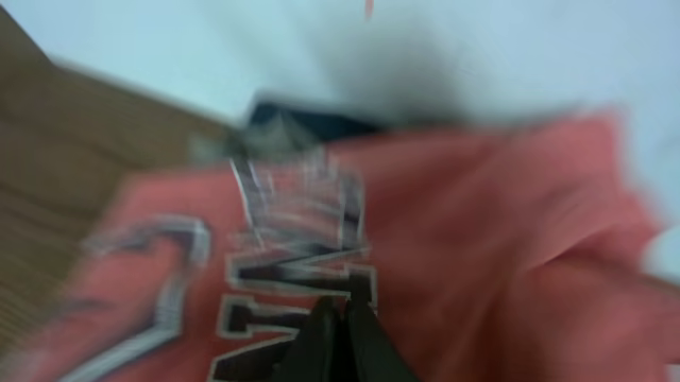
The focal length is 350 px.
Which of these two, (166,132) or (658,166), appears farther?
(166,132)

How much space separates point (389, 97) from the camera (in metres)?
0.249

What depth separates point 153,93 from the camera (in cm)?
37.7

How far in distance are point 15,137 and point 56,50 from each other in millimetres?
102

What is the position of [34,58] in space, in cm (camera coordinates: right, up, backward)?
(-33.4, 14.4, -37.1)

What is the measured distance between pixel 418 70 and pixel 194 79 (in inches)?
8.43

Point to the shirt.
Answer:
[478, 244]

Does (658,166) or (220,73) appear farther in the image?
(220,73)

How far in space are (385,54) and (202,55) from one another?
16.2cm

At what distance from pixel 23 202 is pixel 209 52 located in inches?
8.80

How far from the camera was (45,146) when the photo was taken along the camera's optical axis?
0.342 metres

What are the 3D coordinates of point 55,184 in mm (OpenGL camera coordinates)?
(-272, 7, -323)

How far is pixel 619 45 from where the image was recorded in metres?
0.165

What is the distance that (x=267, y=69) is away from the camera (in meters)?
0.271

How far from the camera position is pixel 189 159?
34.0 centimetres

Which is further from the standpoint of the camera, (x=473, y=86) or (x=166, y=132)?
(x=166, y=132)

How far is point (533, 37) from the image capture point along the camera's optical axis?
0.582 ft

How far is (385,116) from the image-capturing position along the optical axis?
10.51 inches
